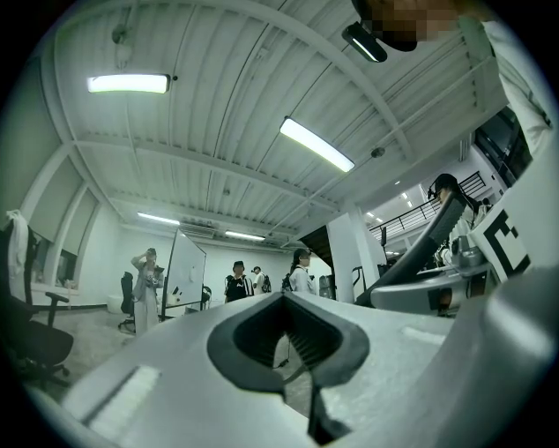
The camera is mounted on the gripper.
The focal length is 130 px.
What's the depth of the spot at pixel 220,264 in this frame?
3.92m
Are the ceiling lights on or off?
They are on.
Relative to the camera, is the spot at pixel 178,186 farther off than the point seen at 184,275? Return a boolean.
true
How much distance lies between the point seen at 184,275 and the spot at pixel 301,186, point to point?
2.36m
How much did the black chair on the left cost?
Can't tell from the photo.
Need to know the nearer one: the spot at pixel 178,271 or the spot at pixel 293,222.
the spot at pixel 178,271
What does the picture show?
A fisheye view past a dark gripper into a large white room, with several people standing around, a board on a stand and a black chair on the left.
